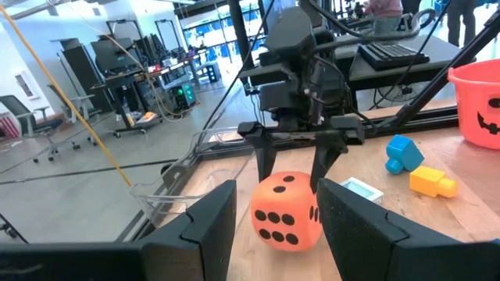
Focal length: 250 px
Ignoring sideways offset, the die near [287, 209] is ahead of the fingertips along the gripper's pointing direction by 159 millimeters.
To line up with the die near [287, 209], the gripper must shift right.
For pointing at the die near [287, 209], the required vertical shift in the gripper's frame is down.
